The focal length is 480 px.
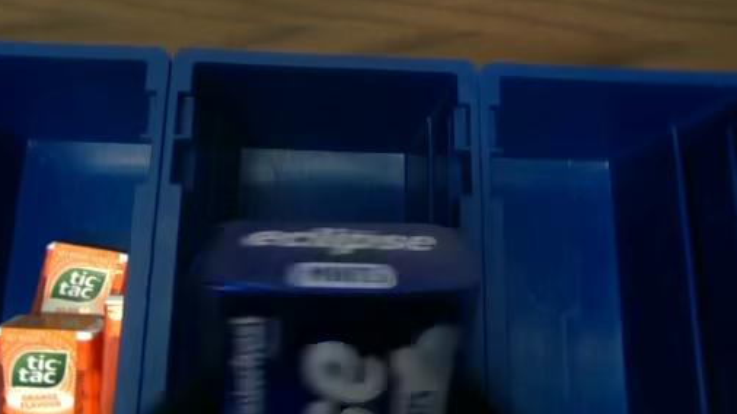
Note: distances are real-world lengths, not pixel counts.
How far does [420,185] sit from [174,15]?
155mm

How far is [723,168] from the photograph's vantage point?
174mm

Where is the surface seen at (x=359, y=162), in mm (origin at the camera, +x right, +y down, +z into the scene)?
(-5, -21, 228)

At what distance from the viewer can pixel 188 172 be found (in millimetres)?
148

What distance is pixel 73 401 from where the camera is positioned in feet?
0.552

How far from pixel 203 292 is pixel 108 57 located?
0.113 metres

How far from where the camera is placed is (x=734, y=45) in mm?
268

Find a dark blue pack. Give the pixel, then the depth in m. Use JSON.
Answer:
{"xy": [328, 341], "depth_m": 0.078}

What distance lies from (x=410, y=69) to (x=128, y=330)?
0.388 feet

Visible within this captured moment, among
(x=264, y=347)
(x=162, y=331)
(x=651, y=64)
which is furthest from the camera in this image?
(x=651, y=64)

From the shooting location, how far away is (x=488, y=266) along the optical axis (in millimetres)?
146

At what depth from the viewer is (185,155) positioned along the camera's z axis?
148mm

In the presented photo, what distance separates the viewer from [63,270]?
0.188 m

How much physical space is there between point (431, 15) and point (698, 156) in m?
0.139

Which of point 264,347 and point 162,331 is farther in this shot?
point 162,331

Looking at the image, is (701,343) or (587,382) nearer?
(701,343)

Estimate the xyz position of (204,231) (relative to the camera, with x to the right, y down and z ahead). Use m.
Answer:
(-0.058, 0.008, 0.164)

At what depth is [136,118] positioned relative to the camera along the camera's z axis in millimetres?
192
